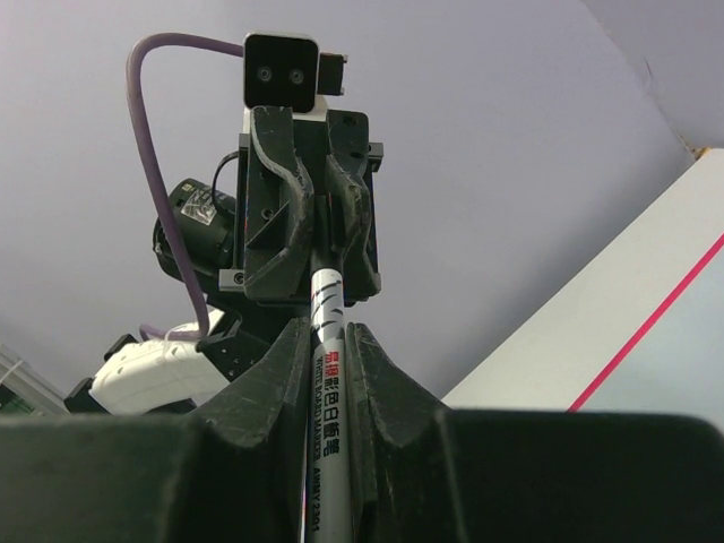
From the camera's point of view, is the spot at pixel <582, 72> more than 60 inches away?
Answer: no
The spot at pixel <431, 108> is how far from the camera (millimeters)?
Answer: Somewhere near 769 millimeters.
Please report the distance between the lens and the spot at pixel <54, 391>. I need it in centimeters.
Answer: That's 77.6 centimeters.
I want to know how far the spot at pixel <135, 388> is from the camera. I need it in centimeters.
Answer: Around 44.9 centimeters.
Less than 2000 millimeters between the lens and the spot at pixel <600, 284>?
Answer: yes
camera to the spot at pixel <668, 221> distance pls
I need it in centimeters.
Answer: Approximately 75.3 centimeters.
